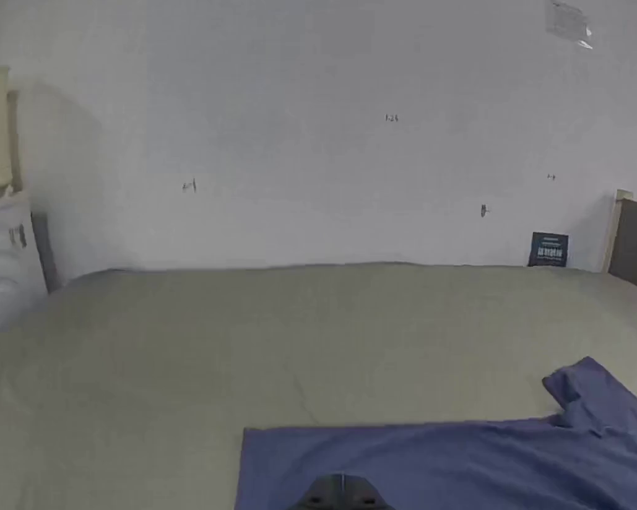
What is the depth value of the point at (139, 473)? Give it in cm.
32.2
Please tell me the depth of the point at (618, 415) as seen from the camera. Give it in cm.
35.0
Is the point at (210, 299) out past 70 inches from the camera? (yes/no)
no
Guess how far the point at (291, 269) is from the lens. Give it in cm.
105.4
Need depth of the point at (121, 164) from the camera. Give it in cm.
108.2
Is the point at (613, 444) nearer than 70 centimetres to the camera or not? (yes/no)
yes
